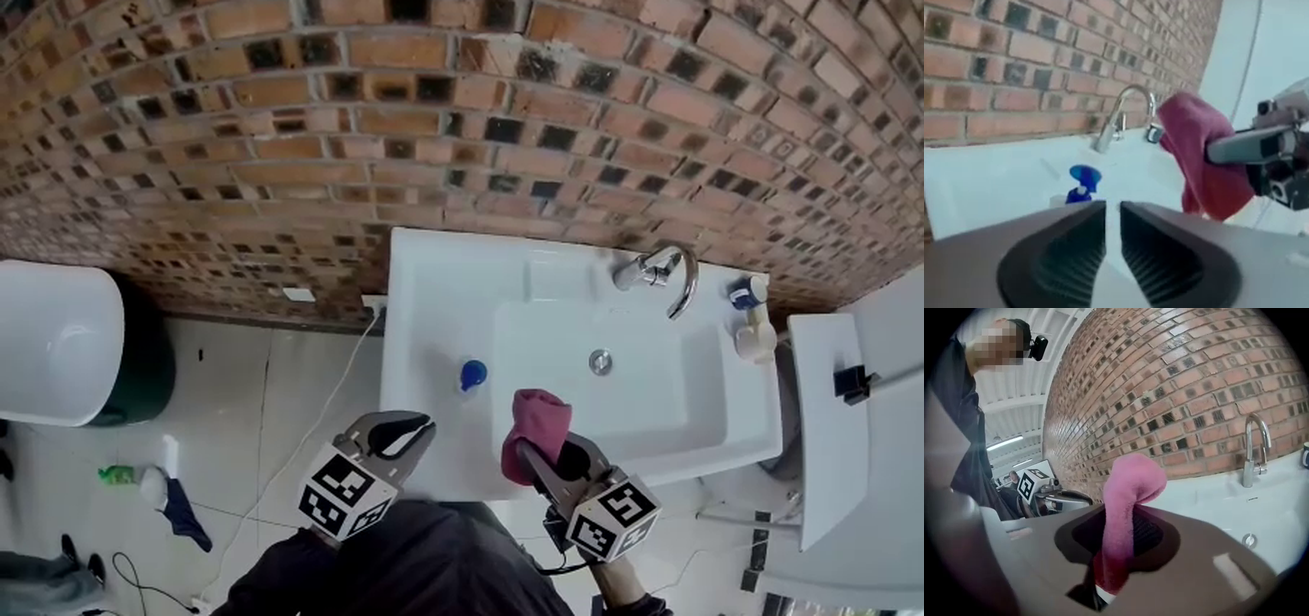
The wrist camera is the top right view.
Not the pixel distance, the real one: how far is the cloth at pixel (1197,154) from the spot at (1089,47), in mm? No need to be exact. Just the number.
451
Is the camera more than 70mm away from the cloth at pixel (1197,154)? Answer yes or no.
Yes.
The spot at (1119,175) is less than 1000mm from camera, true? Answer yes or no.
Yes.
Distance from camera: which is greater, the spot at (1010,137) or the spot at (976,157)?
spot at (1010,137)
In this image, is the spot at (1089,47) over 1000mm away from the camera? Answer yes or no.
No.
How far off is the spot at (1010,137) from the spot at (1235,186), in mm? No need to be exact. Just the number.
459
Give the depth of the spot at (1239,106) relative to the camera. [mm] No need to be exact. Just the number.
1486
